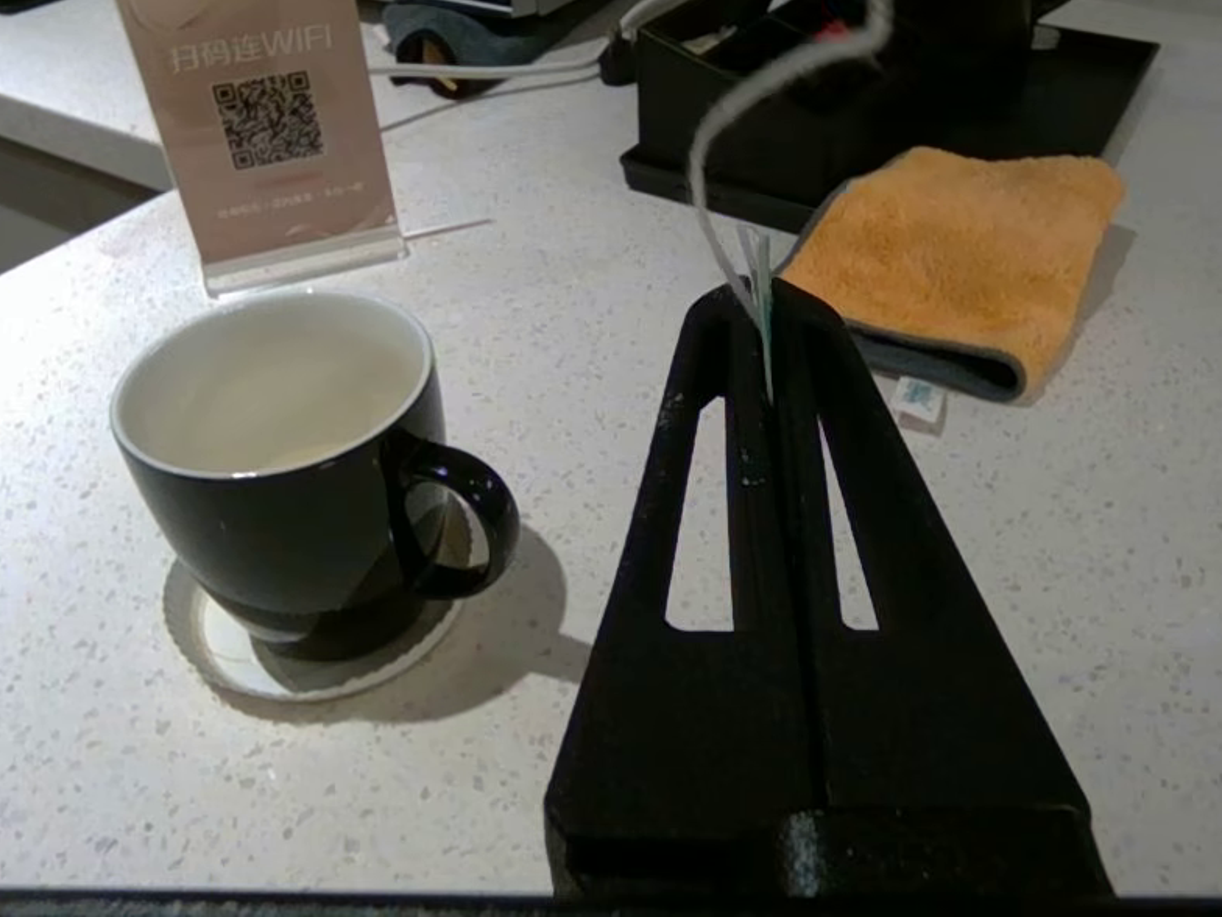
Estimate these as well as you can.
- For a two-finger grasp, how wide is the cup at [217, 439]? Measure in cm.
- Maybe 8.5 centimeters.
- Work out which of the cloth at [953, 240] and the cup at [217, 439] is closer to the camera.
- That's the cup.
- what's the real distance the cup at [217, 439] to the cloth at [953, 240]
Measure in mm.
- Around 337 millimeters, point to point.
